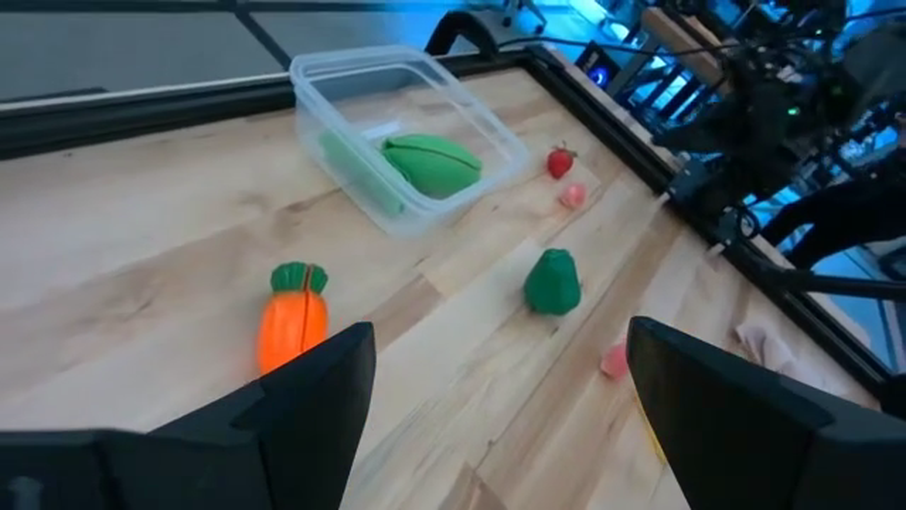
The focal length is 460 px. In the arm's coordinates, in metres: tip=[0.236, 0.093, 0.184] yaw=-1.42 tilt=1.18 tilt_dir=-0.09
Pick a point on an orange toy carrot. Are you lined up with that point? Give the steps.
Orange toy carrot: at (293, 323)
Spot straight below the gripper: below the image
Offset right in the image: about -0.031 m
Offset up in the image: about 0.091 m
Image right, in the arm's axes = (cos(yaw), sin(yaw)) = (cos(-1.42), sin(-1.42)) = (0.150, -0.989)
Image up, in the arm's axes = (-sin(yaw), cos(yaw)) = (0.989, 0.150)
Move = offset right * image right + offset up * image up = -0.031 * (0.150, -0.989) + 0.091 * (0.989, 0.150) = (0.085, 0.044) m
New position = tip + move = (0.236, 0.093) + (0.085, 0.044) = (0.321, 0.137) m
Distance to move = sqrt(0.085^2 + 0.044^2) = 0.096 m
Lined up (within 0.02 m)? 0.096 >= 0.02, so no
